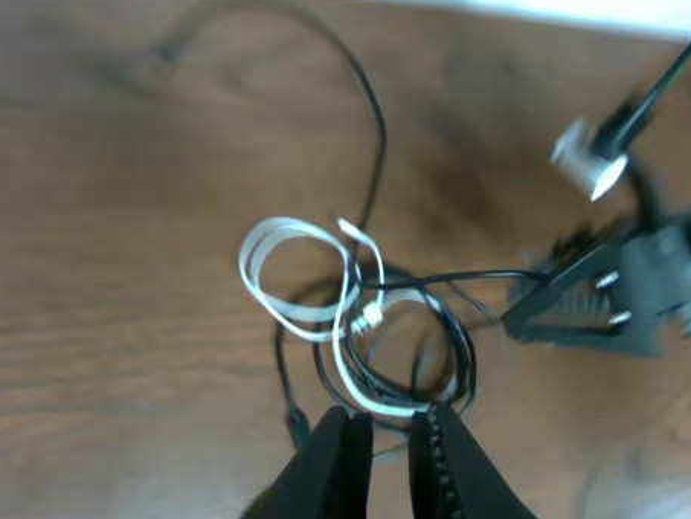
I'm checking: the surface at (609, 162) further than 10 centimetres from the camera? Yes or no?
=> Yes
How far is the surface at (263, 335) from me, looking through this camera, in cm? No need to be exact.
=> Approximately 38 centimetres
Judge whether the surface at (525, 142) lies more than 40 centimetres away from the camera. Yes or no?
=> Yes
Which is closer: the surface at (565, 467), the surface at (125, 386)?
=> The surface at (125, 386)
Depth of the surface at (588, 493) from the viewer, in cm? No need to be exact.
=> Approximately 46 centimetres
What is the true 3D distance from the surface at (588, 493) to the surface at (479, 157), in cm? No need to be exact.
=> Approximately 36 centimetres
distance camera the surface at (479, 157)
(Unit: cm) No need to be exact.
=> Approximately 53 centimetres
